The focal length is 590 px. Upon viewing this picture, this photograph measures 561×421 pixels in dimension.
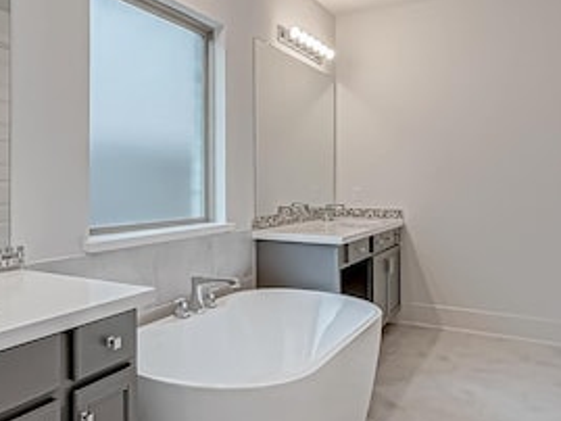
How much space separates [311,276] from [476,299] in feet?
6.03

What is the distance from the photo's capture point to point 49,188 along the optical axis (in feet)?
6.34

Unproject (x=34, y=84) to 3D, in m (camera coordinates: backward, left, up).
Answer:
(-1.86, 0.83, 0.43)

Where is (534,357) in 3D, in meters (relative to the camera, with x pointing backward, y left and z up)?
(-4.30, -1.55, -0.92)

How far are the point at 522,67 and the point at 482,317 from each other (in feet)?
5.96

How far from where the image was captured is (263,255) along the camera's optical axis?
11.6 ft

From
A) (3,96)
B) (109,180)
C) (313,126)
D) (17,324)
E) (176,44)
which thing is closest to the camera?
(17,324)

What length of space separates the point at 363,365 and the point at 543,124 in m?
2.86

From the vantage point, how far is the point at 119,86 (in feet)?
8.38

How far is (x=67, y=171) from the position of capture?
6.64 ft

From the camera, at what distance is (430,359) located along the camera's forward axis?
4.10 meters

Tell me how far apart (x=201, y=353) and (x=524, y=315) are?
2.90 m

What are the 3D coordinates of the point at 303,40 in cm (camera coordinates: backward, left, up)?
(-424, -13, 121)

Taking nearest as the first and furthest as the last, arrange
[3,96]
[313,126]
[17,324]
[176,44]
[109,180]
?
[17,324] < [3,96] < [109,180] < [176,44] < [313,126]

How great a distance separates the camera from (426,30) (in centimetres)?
480

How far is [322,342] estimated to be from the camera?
299 centimetres

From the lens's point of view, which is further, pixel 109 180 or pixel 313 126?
pixel 313 126

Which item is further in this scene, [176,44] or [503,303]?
[503,303]

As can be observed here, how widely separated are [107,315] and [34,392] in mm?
282

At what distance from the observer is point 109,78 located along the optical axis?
8.12 feet

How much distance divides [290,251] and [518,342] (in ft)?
6.63

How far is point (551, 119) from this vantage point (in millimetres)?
4549

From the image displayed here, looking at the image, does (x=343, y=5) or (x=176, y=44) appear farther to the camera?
(x=343, y=5)
